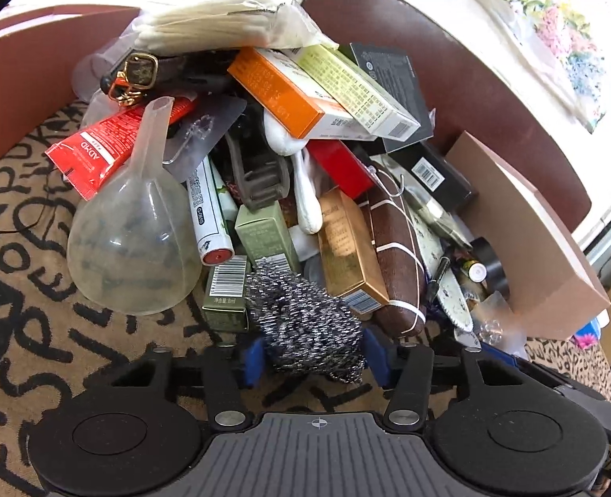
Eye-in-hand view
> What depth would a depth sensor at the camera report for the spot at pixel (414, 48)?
338 millimetres.
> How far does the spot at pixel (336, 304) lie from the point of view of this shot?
140 millimetres.
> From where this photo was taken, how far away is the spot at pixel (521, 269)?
275 millimetres.
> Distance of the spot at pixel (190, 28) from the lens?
100 millimetres.
